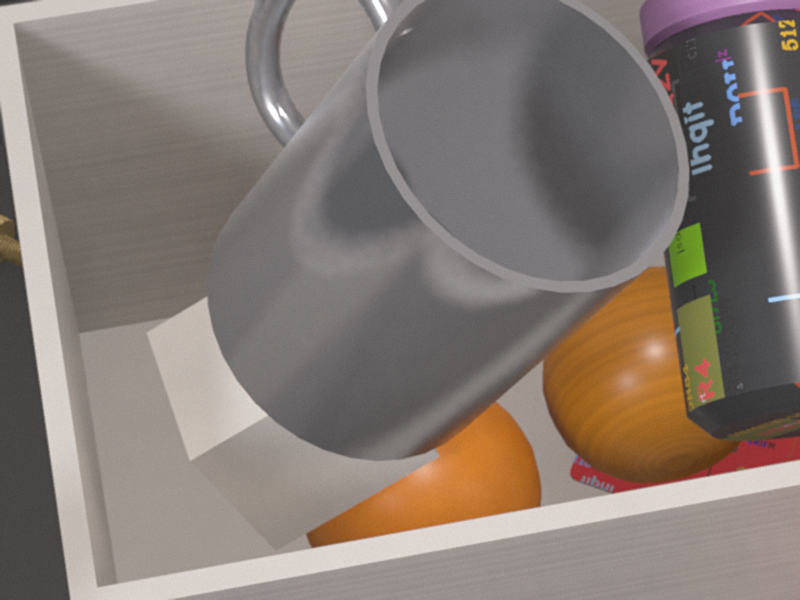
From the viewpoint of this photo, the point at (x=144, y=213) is 31.8 inches away.
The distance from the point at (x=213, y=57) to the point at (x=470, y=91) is 4.3 inches.
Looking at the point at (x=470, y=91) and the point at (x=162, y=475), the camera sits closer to the point at (x=470, y=91).
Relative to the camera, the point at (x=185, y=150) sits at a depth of 30.9 inches.
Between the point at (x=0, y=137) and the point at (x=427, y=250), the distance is 59.2 inches.
